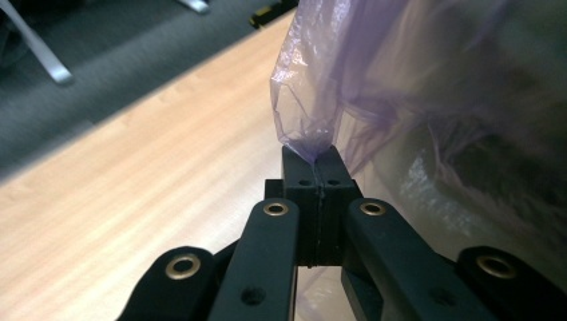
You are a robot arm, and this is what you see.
**I want to know how far pixel x=230, y=175 is from the camera.**
0.24 m

**Estimate the camera's range to pixel x=178, y=47.**
1.40 m

**Compare pixel x=133, y=96 with pixel x=185, y=32: which one is closer to the camera?**
Pixel x=133, y=96

